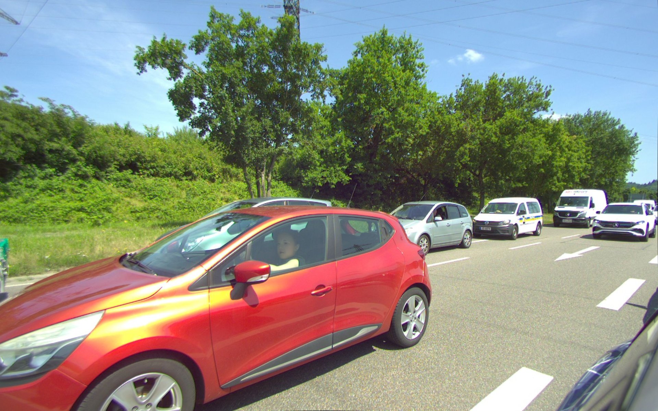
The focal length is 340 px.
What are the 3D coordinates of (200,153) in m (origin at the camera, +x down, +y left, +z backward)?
(-3.16, 8.40, -23.07)

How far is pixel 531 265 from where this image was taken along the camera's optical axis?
815cm

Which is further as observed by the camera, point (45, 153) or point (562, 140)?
point (562, 140)

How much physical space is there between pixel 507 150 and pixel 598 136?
2840 cm

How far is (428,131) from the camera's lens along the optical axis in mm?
25674

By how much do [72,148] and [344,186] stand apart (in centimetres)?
1938

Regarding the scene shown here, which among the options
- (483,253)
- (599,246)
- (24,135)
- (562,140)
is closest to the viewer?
(483,253)

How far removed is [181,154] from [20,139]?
27.1ft

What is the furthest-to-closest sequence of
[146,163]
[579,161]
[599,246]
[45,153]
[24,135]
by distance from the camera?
[579,161]
[146,163]
[45,153]
[24,135]
[599,246]

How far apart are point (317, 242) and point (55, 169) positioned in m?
17.8

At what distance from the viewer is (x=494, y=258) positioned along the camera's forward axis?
9243mm

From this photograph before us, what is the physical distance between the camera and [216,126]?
11.9 meters

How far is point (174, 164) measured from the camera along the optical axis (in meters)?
21.4

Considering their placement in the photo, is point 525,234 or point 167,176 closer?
point 525,234

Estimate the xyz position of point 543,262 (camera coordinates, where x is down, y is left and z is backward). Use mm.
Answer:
(1481, -5551, -8637)

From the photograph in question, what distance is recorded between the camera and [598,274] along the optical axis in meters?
7.24

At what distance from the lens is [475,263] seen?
8.45 m

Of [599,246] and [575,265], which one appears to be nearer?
[575,265]

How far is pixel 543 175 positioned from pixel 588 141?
17.4 meters

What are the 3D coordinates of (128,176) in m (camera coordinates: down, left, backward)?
(-1.32, 10.54, -18.31)

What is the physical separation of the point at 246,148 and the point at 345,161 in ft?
48.3

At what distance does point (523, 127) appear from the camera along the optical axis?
23.5 metres

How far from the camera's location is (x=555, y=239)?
1391 cm
